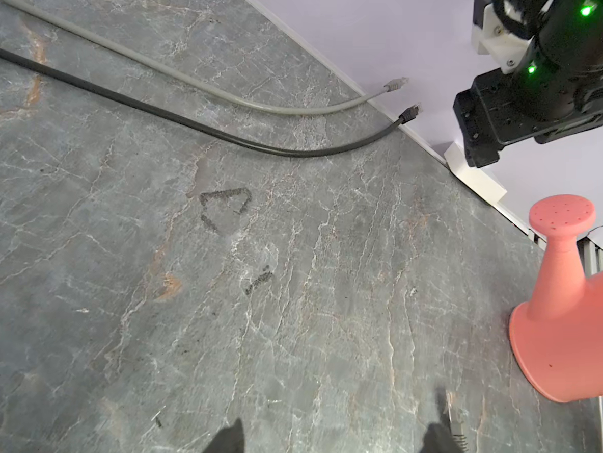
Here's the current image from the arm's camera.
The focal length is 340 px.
Q1. Ranking the surface at 560,445 and the surface at 303,375 by distance from the camera, which comes out farther?
A. the surface at 303,375
B. the surface at 560,445
A1. B.

Q2. How far back from the lens is the surface at 271,30?
A. 9.9 centimetres
B. 41.9 centimetres
C. 20.4 centimetres
A2. B.

Q3. distance from camera to the surface at 176,139?
A. 29.4 centimetres
B. 20.8 centimetres
A3. A.

Q4. Give me the depth of the surface at 263,270.
A. 26.3 centimetres
B. 46.1 centimetres
C. 15.0 centimetres
D. 8.6 centimetres
A4. A.

Q5. How far is the surface at 180,66 from where the picture was taken?
A. 64.3 centimetres
B. 33.4 centimetres
C. 17.4 centimetres
D. 123.8 centimetres
A5. B.

Q6. Quick one: depth of the surface at 591,411?
A. 62.5 centimetres
B. 31.7 centimetres
C. 123.2 centimetres
D. 16.1 centimetres
A6. B.

